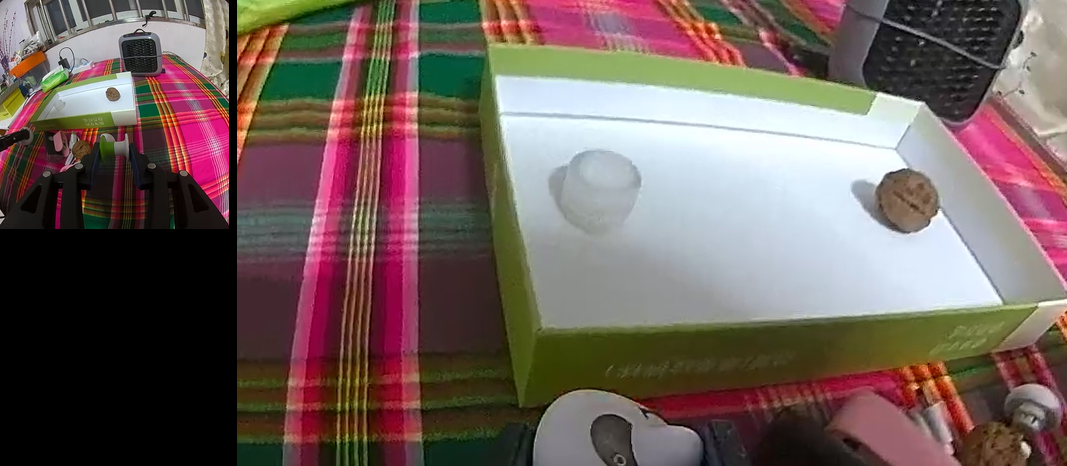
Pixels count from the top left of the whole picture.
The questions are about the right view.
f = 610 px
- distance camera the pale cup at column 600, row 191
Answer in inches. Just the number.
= 8.2
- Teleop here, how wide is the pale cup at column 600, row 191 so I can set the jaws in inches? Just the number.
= 1.2
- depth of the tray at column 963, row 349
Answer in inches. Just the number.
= 8.5
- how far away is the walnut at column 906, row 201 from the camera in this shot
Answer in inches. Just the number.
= 10.2
